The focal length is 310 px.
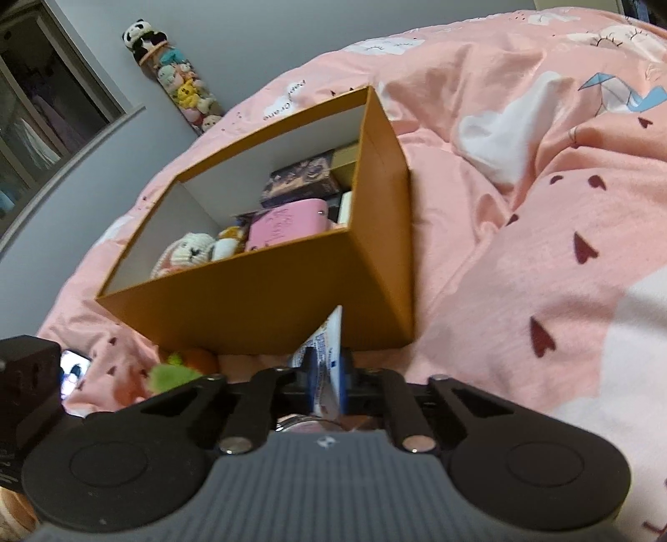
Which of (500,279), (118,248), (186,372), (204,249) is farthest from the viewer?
(118,248)

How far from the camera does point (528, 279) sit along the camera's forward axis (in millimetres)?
102

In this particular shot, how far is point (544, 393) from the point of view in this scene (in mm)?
71

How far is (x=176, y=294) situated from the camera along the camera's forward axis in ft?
0.675

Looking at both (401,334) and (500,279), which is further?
(401,334)

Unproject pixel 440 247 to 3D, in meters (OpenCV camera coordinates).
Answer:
(0.090, -0.027, 0.240)

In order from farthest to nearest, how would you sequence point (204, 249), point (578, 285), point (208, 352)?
1. point (204, 249)
2. point (208, 352)
3. point (578, 285)

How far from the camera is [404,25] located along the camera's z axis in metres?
1.424

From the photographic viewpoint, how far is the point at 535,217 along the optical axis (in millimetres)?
124

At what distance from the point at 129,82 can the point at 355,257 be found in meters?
2.360

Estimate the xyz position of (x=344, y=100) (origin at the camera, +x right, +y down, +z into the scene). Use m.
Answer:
(0.015, -0.182, 0.277)

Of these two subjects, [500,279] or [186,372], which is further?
[186,372]

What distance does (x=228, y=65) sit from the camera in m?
1.751

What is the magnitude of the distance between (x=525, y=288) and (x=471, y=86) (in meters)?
0.282

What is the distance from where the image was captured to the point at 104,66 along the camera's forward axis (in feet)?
4.207

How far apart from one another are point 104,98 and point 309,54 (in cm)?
145.7

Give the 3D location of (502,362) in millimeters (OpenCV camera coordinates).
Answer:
(57, 27, 89)

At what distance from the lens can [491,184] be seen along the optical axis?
0.230 meters

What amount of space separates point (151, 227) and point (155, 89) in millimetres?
2157

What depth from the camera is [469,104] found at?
10.66 inches

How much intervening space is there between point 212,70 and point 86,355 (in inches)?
89.50

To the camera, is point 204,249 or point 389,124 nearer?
point 389,124

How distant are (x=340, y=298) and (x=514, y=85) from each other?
291mm
